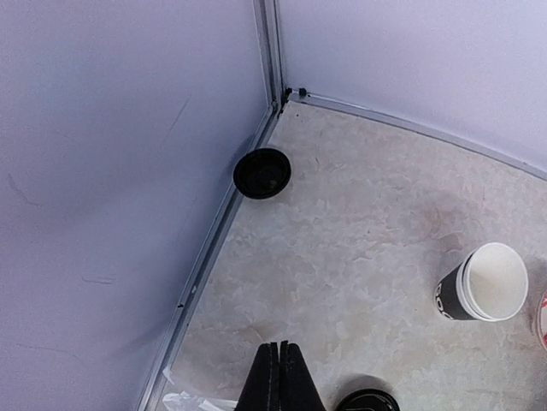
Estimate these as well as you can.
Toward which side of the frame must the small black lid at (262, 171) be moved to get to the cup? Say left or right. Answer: Right.
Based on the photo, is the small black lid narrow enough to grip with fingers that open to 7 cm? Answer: No.
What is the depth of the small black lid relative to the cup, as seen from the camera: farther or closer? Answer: Farther.
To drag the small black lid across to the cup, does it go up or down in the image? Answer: Down.
